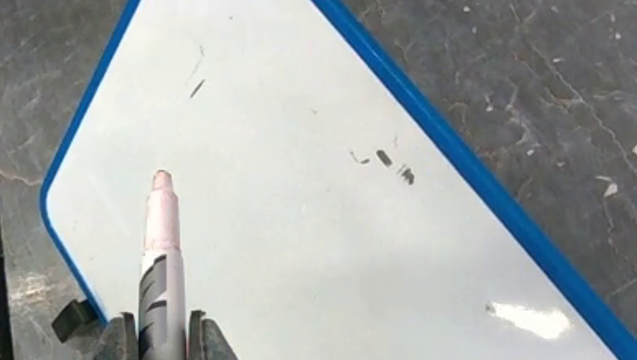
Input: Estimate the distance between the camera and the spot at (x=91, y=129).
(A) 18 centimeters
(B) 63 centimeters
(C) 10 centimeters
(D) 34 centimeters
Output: D
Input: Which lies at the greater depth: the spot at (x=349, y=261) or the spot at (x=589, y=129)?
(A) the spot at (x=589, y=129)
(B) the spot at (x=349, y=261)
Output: A
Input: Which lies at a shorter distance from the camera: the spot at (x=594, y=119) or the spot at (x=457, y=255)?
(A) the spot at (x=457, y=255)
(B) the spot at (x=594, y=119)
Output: A
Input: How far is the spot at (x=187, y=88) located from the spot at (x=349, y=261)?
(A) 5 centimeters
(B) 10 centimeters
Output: B
